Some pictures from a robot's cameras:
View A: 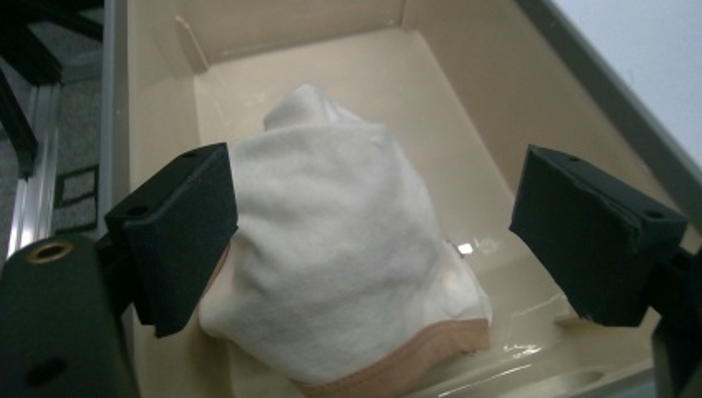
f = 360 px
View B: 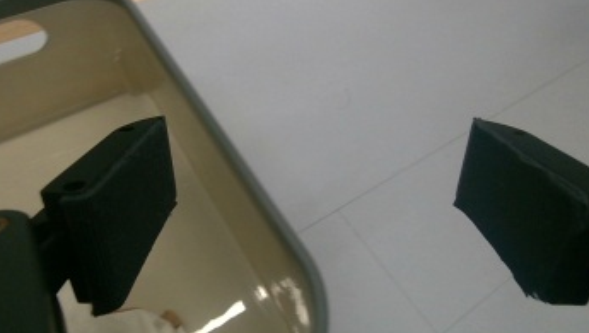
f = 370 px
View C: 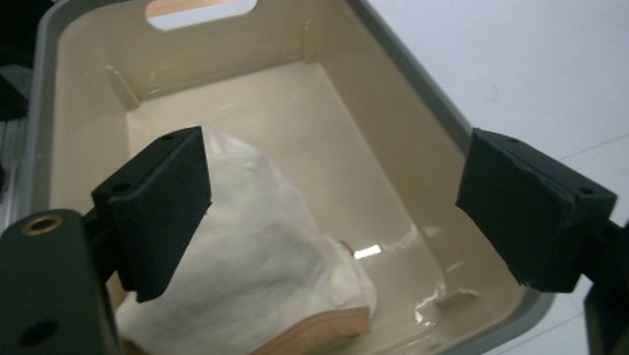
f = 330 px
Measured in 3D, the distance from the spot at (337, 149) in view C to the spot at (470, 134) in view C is 11.4 cm.
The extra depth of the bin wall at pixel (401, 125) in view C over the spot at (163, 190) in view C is 12.5 cm.
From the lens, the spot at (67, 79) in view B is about 26.5 cm away.
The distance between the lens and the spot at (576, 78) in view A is 15.4 cm.
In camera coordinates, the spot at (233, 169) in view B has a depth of 16.2 cm.
